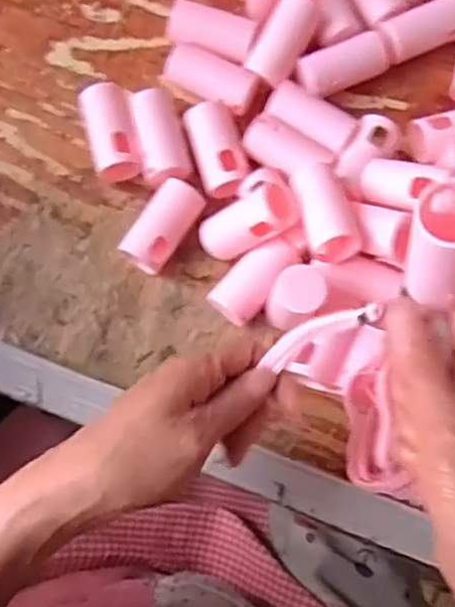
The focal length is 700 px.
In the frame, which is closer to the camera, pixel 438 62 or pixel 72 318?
pixel 72 318

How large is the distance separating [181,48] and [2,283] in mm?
209

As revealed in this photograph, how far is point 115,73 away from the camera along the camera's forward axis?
53.2 centimetres

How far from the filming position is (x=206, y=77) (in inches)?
19.91

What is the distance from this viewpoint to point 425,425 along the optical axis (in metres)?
0.292

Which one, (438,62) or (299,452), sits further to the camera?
(438,62)

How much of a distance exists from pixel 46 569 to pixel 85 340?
6.06 inches

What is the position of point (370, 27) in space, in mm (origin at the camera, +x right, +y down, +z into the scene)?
(105, -202, 524)

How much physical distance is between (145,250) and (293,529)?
229 millimetres

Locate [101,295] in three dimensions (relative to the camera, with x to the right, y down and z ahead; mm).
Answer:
(-88, -5, 488)

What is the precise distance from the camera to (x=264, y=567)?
494 mm

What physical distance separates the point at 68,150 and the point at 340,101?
0.205 metres

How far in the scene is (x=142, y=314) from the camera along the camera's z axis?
1.604ft

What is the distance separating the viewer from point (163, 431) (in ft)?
1.032

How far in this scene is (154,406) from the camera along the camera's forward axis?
32.0 centimetres

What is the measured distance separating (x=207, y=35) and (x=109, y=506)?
1.161ft

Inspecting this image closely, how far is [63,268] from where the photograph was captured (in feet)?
1.612

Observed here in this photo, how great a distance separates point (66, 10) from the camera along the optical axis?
0.544 meters

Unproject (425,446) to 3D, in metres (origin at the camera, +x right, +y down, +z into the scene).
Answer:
(0.083, 0.060, 0.291)

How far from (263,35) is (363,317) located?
270 millimetres

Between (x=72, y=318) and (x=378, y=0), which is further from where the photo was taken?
(x=378, y=0)
